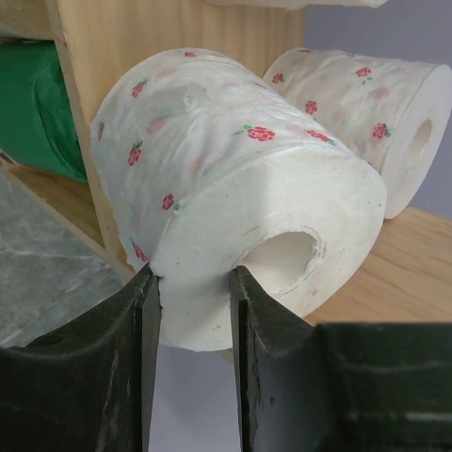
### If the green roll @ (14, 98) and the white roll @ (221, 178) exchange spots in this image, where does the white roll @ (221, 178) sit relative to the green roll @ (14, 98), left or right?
left

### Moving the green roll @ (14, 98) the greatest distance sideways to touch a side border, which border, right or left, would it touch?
right

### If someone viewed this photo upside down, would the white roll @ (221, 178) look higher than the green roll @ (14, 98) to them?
yes

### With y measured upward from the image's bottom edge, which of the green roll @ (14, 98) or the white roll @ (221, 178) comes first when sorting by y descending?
the green roll

